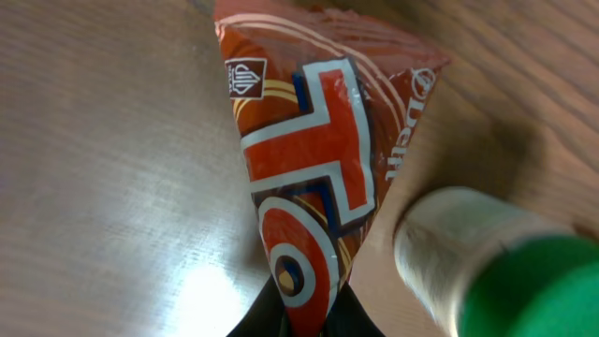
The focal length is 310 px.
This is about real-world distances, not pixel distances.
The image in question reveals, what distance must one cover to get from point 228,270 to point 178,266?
0.086 ft

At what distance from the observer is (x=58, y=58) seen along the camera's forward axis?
128 millimetres

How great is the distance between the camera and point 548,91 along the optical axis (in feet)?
0.552

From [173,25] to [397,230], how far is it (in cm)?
15.3

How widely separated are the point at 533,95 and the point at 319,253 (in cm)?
17.4

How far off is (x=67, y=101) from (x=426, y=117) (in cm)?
17.2

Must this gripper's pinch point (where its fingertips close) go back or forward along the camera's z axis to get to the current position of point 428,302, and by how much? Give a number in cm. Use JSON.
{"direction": "forward", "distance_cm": 4.4}

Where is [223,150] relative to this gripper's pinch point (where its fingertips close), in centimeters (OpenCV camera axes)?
(-3.7, -4.3, 5.3)

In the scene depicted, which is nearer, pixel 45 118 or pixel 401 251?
pixel 45 118

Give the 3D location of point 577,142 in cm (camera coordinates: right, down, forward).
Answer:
(16.4, -1.6, 18.0)

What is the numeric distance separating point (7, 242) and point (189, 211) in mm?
85

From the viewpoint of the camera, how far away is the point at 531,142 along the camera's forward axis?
0.572 ft

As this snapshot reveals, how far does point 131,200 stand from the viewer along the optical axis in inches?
5.81

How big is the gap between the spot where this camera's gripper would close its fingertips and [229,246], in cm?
7.6

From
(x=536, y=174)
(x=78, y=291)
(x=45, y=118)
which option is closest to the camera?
(x=45, y=118)

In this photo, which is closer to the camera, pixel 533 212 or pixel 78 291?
pixel 78 291

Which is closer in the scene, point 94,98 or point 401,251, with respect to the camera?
point 94,98

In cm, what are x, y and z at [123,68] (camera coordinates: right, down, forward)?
(-7.9, -4.4, 13.3)

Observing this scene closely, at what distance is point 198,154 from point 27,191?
79 millimetres

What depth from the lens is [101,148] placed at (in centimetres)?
13.9

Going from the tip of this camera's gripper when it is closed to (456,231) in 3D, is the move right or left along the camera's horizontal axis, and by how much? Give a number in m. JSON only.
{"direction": "right", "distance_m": 0.069}

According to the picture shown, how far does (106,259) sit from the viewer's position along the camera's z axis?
15.3 cm

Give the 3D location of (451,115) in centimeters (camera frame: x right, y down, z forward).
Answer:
(8.1, -2.9, 16.3)

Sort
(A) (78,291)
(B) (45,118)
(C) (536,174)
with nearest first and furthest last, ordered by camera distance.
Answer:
(B) (45,118), (A) (78,291), (C) (536,174)

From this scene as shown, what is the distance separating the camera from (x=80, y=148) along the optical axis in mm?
138

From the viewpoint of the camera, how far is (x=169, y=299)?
16.3cm

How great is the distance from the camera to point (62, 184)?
0.461 ft
